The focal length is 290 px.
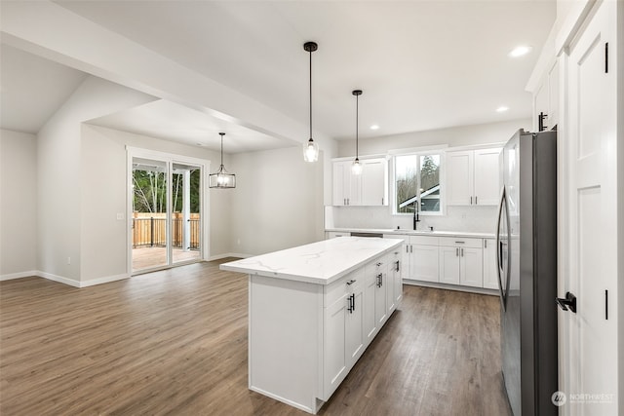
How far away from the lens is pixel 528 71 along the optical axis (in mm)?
3129

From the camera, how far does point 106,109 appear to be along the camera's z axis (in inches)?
168

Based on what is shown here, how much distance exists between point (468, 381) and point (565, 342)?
106 centimetres

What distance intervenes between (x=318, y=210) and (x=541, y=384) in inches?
189

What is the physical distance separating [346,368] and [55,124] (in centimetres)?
641

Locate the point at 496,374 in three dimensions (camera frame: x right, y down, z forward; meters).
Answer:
(1.47, 1.32, 2.27)

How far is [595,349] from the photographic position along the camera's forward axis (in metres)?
1.10

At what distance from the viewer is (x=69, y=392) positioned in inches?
81.4

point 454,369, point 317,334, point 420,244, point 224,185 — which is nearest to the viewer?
point 317,334

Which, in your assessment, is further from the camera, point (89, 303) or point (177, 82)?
point (89, 303)

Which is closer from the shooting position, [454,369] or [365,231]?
[454,369]

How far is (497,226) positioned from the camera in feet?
7.18

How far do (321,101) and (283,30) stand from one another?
5.63ft

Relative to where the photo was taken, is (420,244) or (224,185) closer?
(420,244)

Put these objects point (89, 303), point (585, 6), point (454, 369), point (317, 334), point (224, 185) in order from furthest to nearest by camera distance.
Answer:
point (224, 185) > point (89, 303) > point (454, 369) > point (317, 334) > point (585, 6)

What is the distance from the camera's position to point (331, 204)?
241 inches

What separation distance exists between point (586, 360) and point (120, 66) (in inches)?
143

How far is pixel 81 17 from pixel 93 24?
0.08m

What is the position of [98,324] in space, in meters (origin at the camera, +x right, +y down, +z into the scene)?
(-2.41, 1.32, 3.23)

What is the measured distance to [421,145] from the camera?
18.3 feet

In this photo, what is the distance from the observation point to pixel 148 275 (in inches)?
220

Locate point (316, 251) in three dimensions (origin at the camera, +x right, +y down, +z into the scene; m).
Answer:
(0.04, 0.43, 2.83)

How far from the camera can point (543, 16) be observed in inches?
87.3
